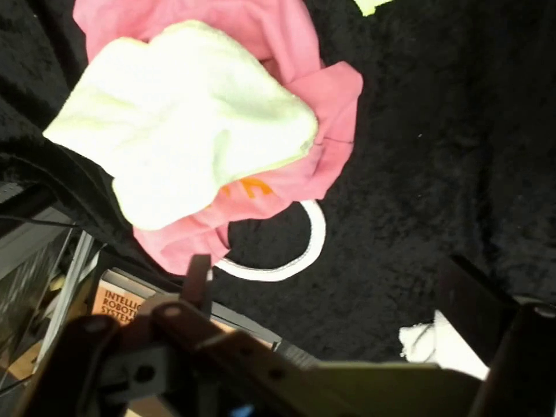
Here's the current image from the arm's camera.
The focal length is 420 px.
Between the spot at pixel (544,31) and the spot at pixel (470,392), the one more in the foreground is the spot at pixel (470,392).
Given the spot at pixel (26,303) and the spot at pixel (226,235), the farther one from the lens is the spot at pixel (26,303).
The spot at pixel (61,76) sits 41.4 cm from the camera.
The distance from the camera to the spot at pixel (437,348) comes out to 43.6 cm.
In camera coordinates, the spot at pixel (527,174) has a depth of 38.7 cm.
